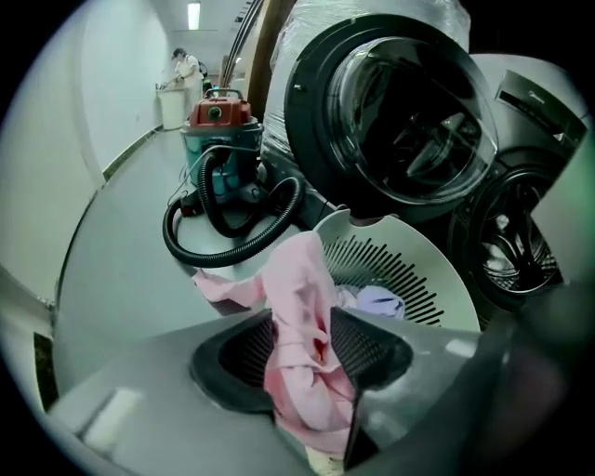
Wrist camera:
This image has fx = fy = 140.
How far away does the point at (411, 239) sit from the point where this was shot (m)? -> 0.247
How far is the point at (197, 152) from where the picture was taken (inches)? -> 13.9
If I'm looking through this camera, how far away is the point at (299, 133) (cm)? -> 24.2
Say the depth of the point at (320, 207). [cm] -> 45.5
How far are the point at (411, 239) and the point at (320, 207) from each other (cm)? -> 28.4
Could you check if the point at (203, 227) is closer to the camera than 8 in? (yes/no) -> No.
